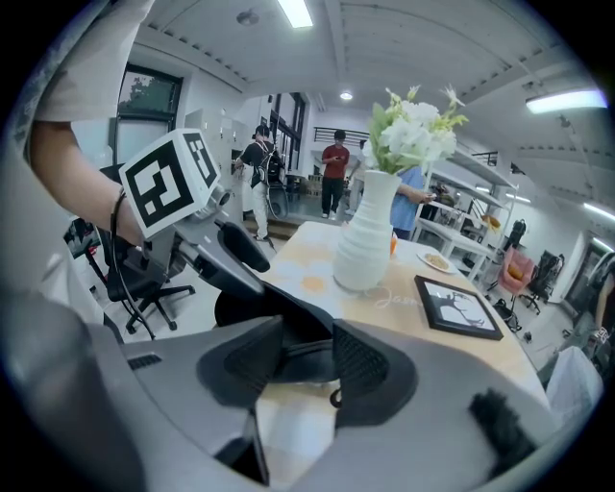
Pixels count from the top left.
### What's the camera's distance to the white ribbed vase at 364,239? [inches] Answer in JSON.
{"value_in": 8.4}

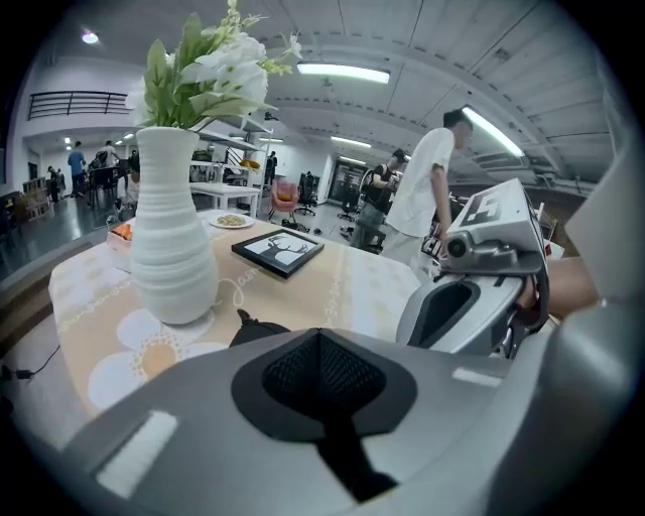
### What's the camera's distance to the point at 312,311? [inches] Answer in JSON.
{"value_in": 8.8}

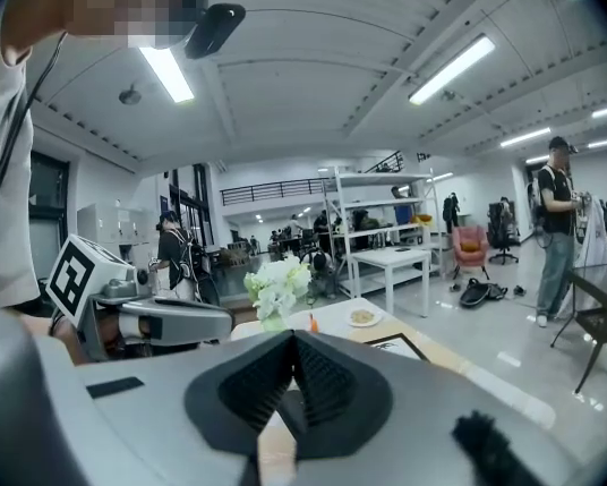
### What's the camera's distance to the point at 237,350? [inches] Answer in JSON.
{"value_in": 2.8}

